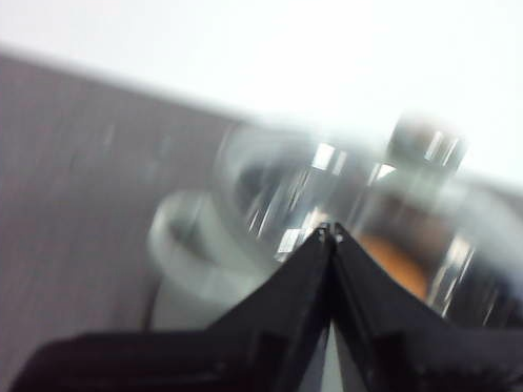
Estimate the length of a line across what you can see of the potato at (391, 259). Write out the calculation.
Physical size ~ 5.8 cm
Opposite edges: (366, 236), (426, 291)
Apparent size = sqrt((426 - 366)**2 + (291 - 236)**2) = 81 px
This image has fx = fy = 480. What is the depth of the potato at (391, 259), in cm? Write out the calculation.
Distance = focal length * physical size / apparent size = 480 * 5.8 / 81 = 34.4 cm
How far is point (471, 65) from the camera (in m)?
0.939
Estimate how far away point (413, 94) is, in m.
0.927
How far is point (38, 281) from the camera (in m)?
0.325
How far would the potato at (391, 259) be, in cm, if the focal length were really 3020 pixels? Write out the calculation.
Distance = focal length * physical size / apparent size = 3020 * 5.8 / 81 = 216.2 cm
